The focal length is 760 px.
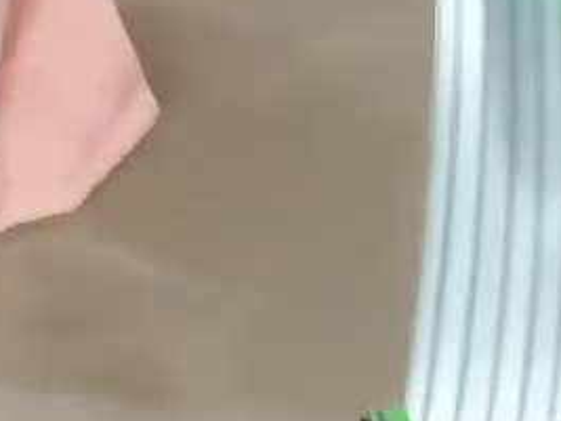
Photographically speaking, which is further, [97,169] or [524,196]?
[524,196]

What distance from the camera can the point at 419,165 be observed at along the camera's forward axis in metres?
0.610

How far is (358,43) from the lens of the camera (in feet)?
2.117

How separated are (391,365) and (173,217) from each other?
21.0 cm

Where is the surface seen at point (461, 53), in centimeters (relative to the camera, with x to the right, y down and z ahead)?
(19.4, -16.3, 78.3)

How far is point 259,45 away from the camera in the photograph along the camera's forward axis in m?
0.654

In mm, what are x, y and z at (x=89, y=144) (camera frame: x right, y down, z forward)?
(-158, -56, 618)

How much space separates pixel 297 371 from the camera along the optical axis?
574 millimetres

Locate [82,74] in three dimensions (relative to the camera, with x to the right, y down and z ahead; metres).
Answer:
(-0.166, -0.117, 0.628)

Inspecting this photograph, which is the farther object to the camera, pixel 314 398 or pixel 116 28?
pixel 116 28

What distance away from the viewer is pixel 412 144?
61.5 cm

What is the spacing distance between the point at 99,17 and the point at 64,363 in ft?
0.970

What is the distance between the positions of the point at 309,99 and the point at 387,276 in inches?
6.33

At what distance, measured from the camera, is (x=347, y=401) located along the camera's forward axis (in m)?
0.564

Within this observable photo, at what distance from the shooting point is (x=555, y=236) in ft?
2.373

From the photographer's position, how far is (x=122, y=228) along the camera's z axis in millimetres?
619

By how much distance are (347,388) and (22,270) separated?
287 mm

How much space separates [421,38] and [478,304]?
253 mm

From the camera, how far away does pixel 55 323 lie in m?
0.602

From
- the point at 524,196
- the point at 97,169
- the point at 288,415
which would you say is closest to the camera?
the point at 288,415

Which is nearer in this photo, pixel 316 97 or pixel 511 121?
pixel 316 97

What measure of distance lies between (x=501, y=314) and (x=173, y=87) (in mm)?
371

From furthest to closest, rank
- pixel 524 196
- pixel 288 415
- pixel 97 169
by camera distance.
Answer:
pixel 524 196
pixel 97 169
pixel 288 415
